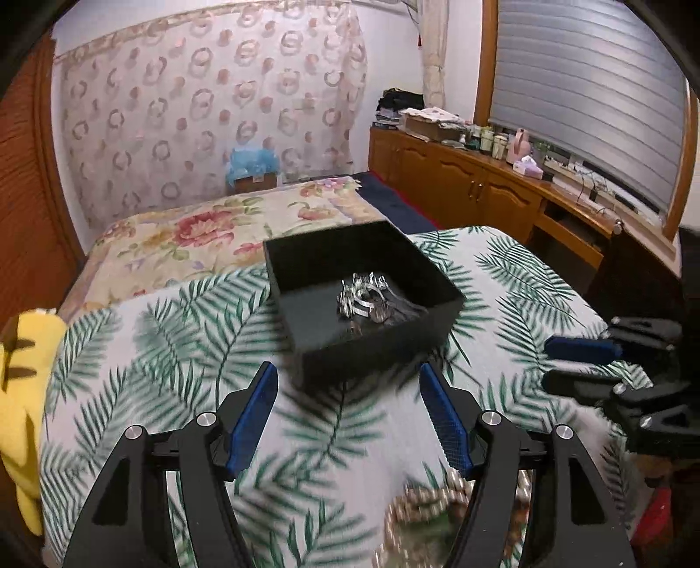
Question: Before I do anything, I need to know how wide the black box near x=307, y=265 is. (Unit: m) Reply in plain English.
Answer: Edge to edge, the black box near x=307, y=265 spans 0.148 meters.

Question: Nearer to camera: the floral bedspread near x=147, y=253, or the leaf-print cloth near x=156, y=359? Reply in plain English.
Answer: Of the two, the floral bedspread near x=147, y=253 and the leaf-print cloth near x=156, y=359, the one nearest the camera is the leaf-print cloth.

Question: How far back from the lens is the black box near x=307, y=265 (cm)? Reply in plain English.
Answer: The black box near x=307, y=265 appears at a camera distance of 25.8 centimeters.

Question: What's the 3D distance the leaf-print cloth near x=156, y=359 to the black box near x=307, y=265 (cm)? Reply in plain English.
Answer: The black box near x=307, y=265 lies at a distance from the leaf-print cloth near x=156, y=359 of about 17.2 centimeters.

